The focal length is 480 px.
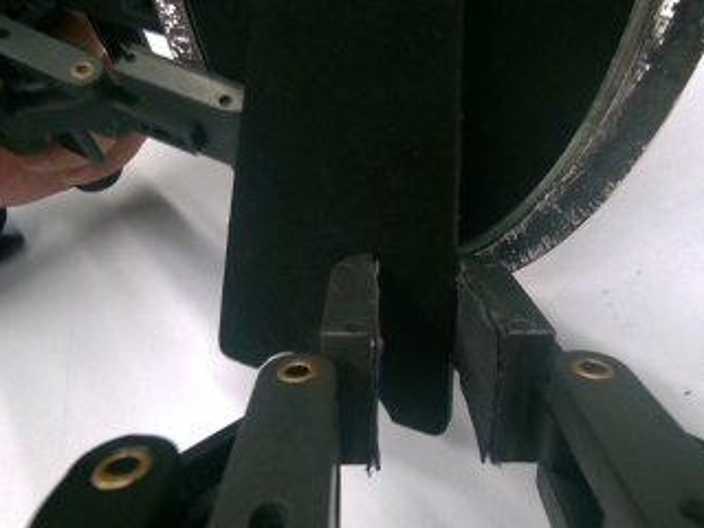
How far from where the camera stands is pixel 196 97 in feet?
0.41

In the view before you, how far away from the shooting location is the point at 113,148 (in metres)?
0.20

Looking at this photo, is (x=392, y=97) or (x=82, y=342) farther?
(x=82, y=342)

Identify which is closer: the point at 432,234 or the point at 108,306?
the point at 432,234

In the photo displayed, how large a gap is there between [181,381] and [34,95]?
0.327 feet

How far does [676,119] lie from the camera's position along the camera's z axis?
0.16 metres

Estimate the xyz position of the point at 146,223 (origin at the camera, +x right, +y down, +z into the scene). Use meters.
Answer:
(-0.100, -0.020, 0.238)

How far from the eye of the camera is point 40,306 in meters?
0.23

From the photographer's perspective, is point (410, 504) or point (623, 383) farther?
point (410, 504)

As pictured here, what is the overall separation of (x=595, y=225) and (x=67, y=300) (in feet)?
0.73

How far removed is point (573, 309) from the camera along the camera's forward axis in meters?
0.14

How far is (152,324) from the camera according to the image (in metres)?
0.20

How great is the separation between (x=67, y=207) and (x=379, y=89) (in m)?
0.23

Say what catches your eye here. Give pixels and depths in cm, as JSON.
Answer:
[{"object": "black back stand", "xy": [348, 166], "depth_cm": 11.4}]

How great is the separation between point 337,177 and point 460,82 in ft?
0.12

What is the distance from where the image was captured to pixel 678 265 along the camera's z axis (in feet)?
0.44

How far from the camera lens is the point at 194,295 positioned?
0.20m

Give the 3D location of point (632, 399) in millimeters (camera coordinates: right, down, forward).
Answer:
(36, 17, 60)
